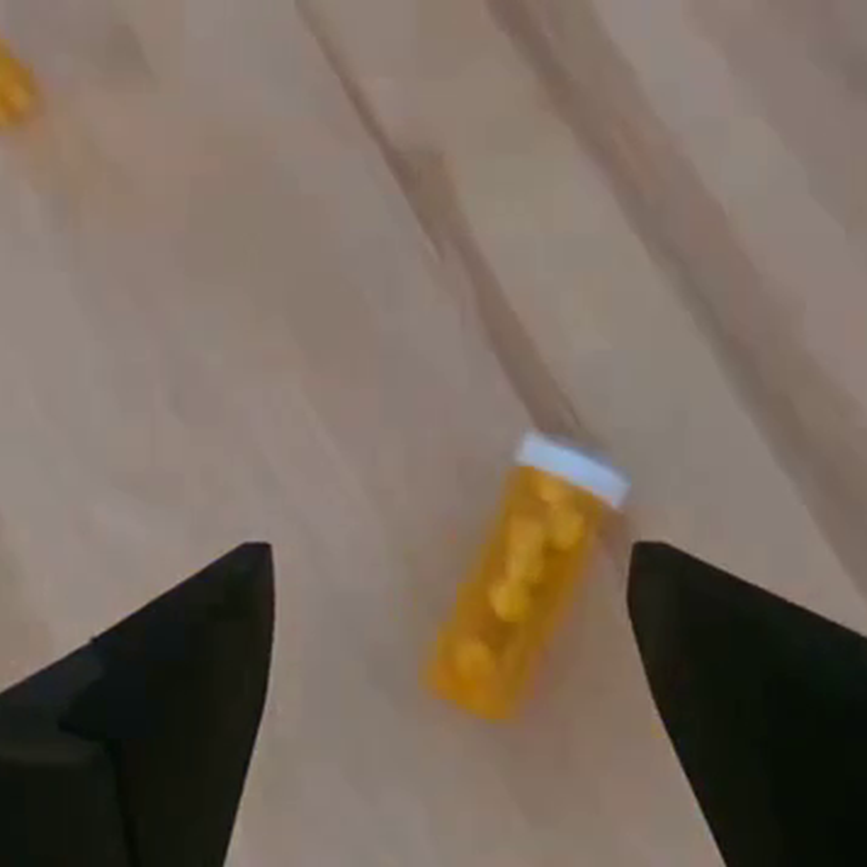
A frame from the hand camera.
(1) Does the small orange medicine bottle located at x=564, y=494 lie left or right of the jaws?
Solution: right
